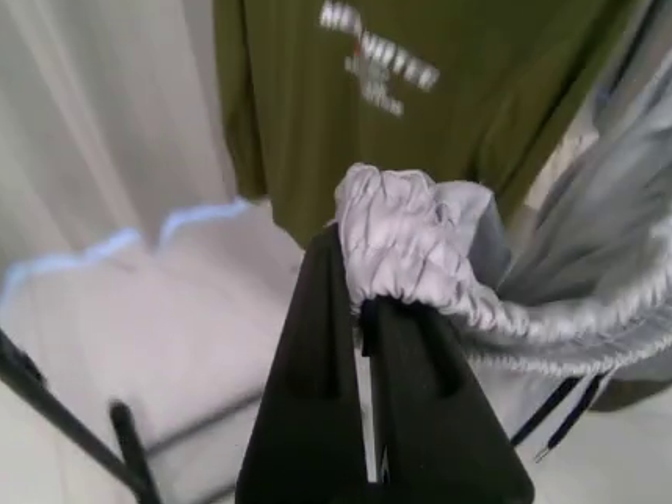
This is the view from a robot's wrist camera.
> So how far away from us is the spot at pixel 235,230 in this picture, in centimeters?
The estimated depth of the spot at pixel 235,230 from the camera is 137.1cm.
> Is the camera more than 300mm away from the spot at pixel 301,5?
Yes
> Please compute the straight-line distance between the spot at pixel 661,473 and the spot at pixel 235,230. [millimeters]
The real-world distance between the spot at pixel 661,473 and the spot at pixel 235,230 is approximately 1076mm.
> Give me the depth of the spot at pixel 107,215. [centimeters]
The spot at pixel 107,215 lies at roughly 126.0cm from the camera.
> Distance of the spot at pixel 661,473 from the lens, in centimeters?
Looking through the camera, the spot at pixel 661,473 is about 99.3cm away.
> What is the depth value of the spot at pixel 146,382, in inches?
The spot at pixel 146,382 sits 42.7in from the camera.
